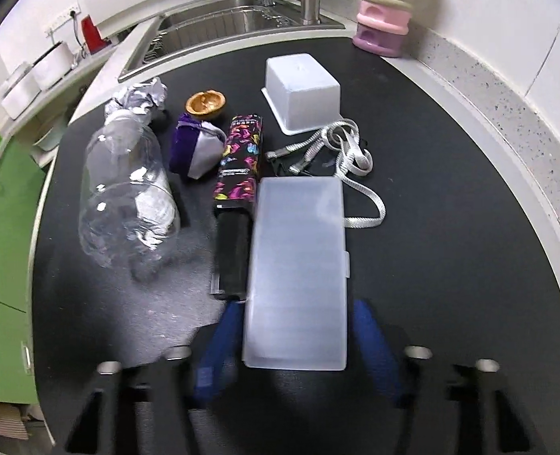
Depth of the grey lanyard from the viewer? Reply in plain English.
The grey lanyard is at a depth of 5.9 inches.

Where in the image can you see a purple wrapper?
x=190, y=148

